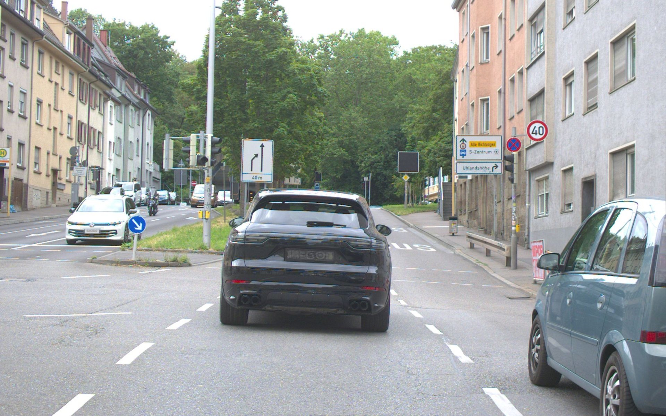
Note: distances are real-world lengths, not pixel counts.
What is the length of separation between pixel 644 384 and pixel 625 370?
0.47m

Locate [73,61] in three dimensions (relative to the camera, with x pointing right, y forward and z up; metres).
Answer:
(-17.19, 79.41, 9.48)

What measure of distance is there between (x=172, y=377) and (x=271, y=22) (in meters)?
38.8

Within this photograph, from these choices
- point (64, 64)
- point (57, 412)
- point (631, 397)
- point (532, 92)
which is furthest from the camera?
point (64, 64)

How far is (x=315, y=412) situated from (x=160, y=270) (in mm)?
17605

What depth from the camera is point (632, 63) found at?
28322 millimetres

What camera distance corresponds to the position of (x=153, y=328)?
13.2m

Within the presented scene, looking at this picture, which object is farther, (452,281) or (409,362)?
(452,281)

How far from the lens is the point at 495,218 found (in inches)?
2072

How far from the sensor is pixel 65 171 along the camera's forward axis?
256ft

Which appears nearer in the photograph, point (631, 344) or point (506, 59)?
point (631, 344)

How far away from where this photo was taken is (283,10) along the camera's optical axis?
49164mm

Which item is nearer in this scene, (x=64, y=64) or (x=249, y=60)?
(x=249, y=60)

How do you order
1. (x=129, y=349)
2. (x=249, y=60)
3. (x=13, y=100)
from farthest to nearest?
(x=13, y=100) → (x=249, y=60) → (x=129, y=349)

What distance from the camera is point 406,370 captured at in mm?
10763

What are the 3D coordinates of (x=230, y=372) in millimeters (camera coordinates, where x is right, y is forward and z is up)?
(-829, 9854, -1389)

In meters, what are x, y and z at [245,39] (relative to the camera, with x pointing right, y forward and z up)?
(-3.37, 46.74, 6.43)

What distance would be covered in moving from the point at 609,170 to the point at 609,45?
3.20 meters

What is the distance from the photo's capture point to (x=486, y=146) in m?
45.8

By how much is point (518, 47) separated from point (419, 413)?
126 ft

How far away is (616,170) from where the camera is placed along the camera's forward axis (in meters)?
29.2

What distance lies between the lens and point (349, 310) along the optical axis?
12833 mm

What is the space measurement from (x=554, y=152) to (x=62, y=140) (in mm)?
47341
